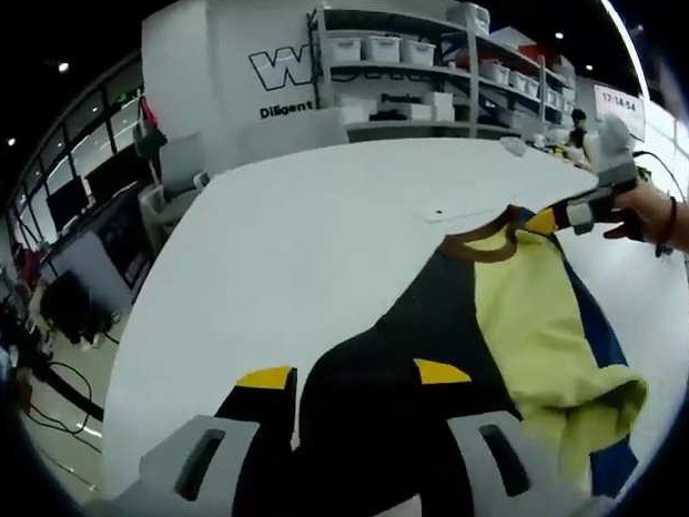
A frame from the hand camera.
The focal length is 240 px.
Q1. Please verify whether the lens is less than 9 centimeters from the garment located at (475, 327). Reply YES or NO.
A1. NO

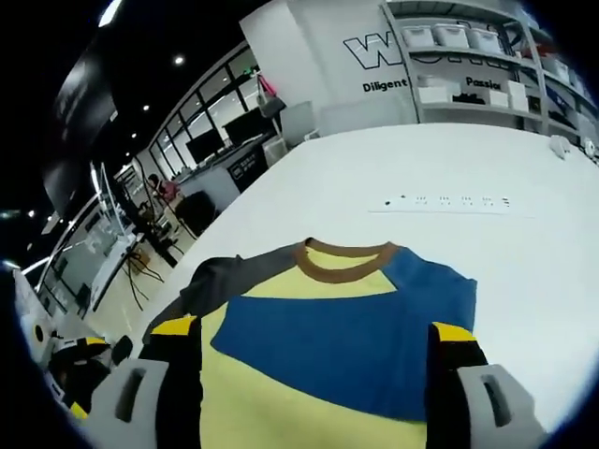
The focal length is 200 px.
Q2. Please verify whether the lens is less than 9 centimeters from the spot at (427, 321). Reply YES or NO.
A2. NO

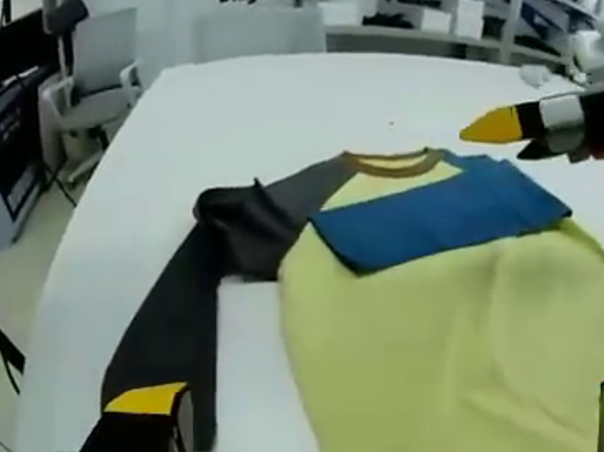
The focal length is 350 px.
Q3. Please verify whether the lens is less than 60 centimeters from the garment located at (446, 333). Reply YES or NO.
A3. YES

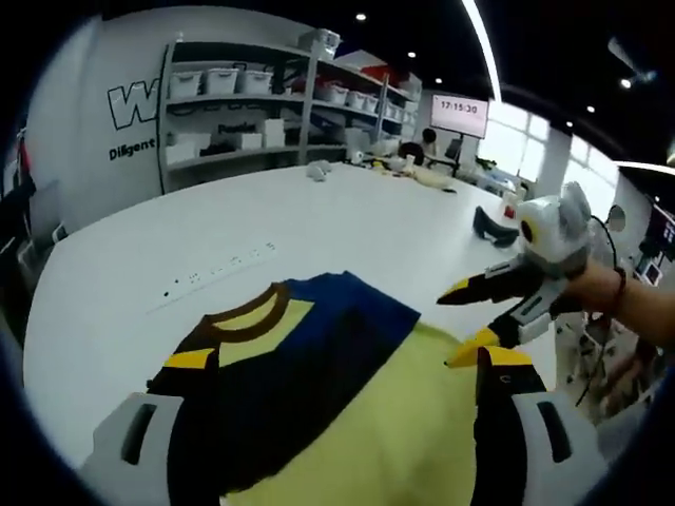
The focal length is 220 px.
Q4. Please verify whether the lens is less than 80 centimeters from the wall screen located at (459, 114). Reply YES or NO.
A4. NO

